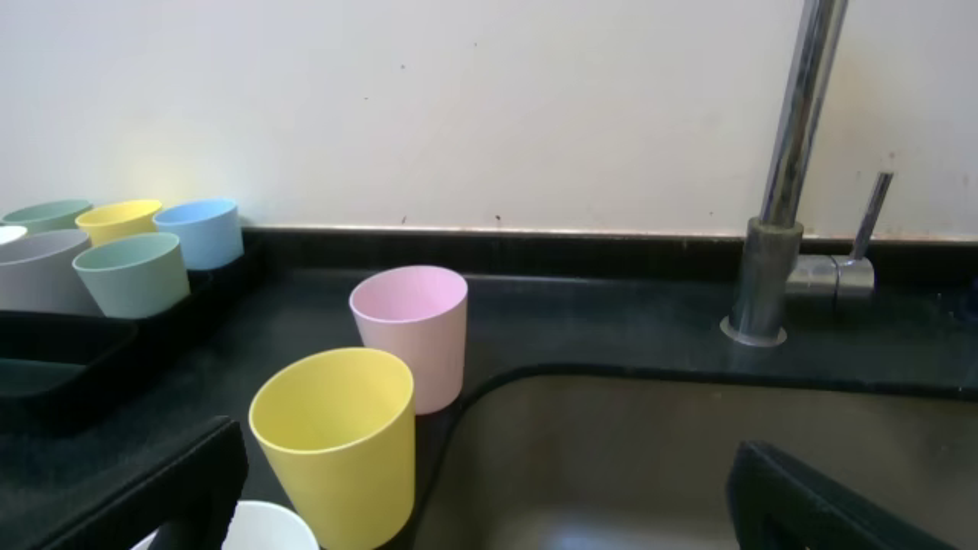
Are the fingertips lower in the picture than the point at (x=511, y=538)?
no
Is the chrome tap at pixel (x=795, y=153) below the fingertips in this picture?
no
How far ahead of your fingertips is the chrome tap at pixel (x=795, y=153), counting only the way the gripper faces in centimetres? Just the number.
28.1
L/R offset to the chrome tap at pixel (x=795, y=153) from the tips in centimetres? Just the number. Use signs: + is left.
-21.2
